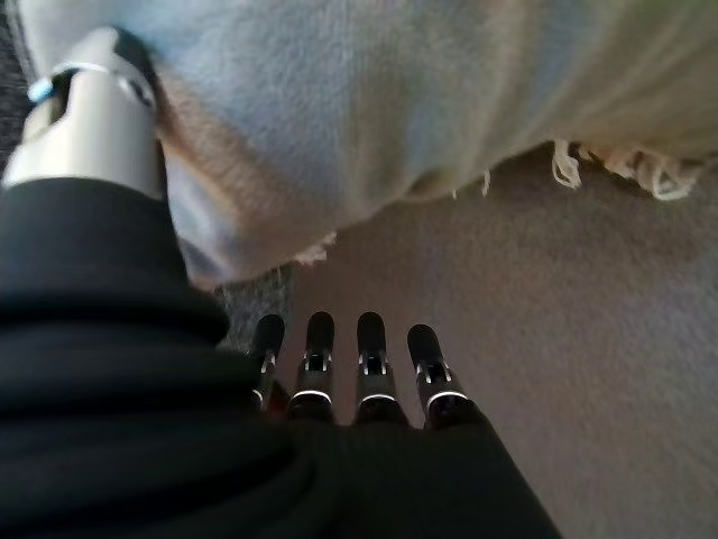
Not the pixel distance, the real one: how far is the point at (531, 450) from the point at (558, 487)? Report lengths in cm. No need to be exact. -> 5 cm.
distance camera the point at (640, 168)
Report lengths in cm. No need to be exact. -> 28 cm.
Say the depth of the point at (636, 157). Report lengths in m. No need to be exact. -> 0.28 m.
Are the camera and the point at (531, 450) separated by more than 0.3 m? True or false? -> True.
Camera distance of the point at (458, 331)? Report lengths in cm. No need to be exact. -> 45 cm.
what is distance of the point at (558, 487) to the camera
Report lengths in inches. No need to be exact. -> 16 in.
